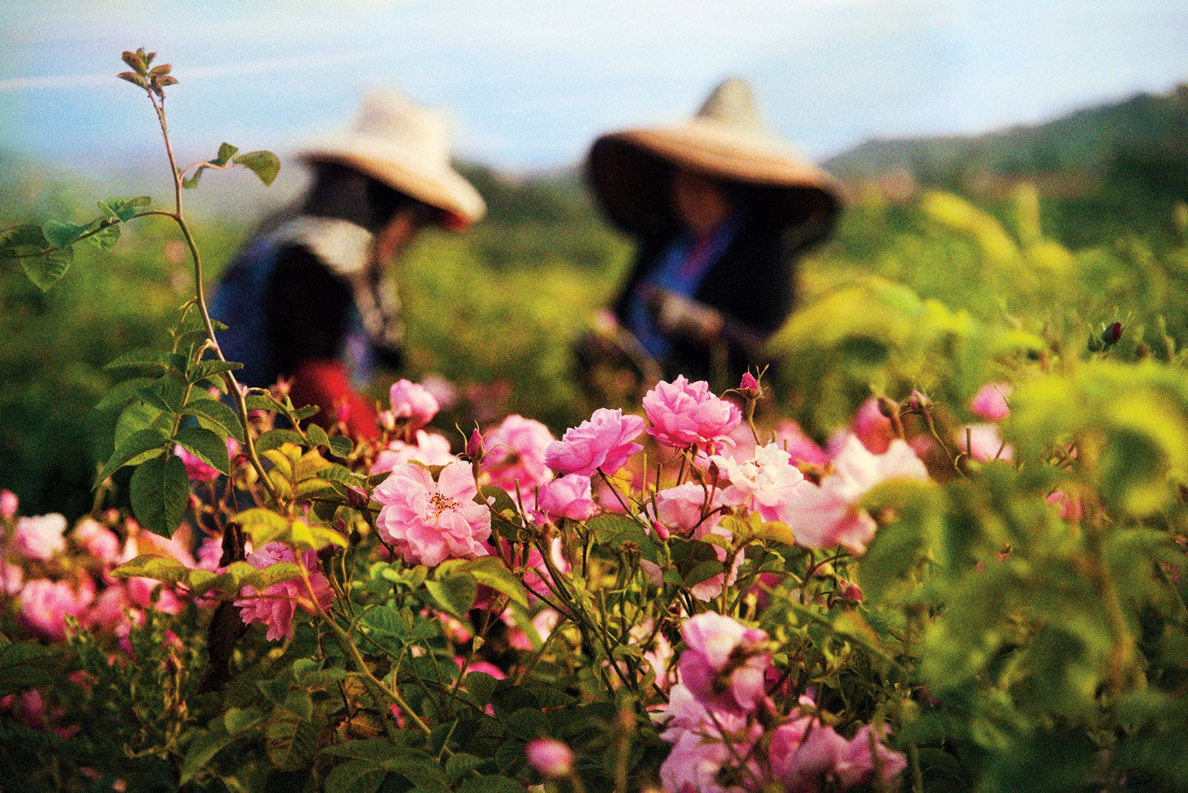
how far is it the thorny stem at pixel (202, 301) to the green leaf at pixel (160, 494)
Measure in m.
About 0.135 metres apart.
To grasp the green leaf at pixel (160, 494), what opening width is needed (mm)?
I'd put it at 41 millimetres.
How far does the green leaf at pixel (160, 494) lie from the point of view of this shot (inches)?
Depth: 30.3 inches.
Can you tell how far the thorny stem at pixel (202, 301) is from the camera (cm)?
I'd say 77.9 centimetres.
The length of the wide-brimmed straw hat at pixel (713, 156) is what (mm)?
I make the wide-brimmed straw hat at pixel (713, 156) about 542 millimetres.
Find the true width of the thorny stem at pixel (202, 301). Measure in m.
Best guess: 0.005 metres.
